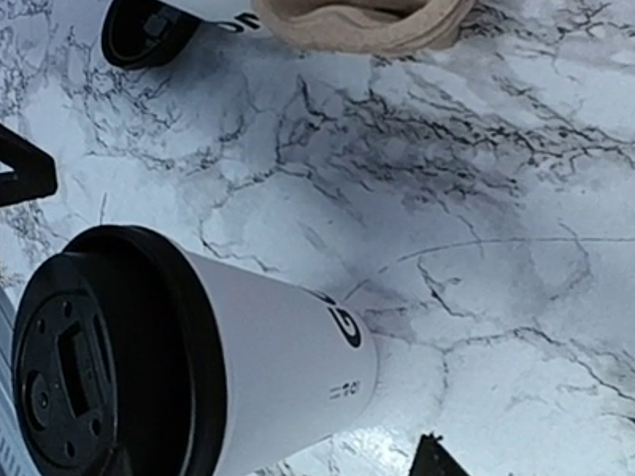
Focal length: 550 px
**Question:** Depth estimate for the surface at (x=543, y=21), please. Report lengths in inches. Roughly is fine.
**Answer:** 8

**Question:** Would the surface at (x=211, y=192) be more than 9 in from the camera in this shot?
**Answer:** yes

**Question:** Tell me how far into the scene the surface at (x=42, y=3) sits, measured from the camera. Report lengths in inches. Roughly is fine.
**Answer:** 18

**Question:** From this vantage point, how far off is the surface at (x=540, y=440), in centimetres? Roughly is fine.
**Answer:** 19

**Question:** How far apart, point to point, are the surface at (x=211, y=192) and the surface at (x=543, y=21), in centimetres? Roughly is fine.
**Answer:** 19

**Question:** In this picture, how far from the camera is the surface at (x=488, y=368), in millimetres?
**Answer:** 201

